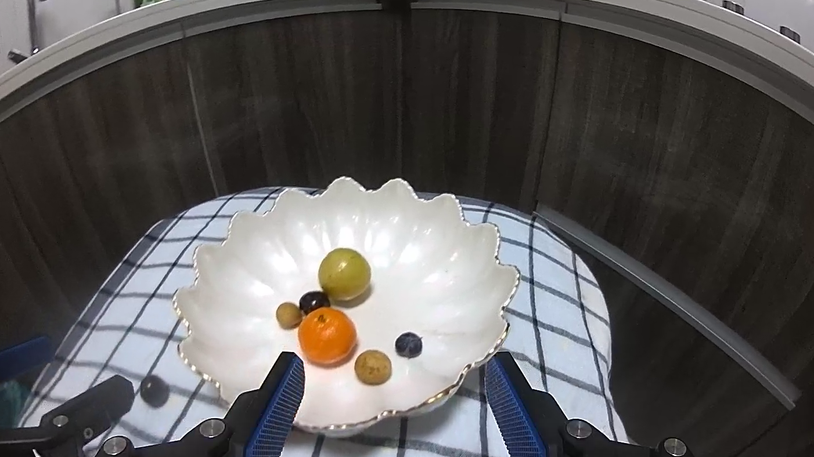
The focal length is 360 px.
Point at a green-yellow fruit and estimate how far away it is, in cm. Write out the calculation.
Location: (342, 271)
Edges: (318, 274), (370, 274)
Size in pixels = 370 − 318 = 52 px
True size ≈ 4.6 cm
Distance = focal length × true size ÷ size in pixels = 360 × 4.6 ÷ 52 = 31.8 cm
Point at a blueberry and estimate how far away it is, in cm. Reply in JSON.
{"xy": [407, 344], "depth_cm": 27.9}
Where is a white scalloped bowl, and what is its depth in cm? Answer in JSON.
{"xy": [439, 281], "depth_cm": 34.3}
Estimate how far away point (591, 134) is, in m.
0.433
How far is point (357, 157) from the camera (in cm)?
77.6
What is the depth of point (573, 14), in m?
0.360
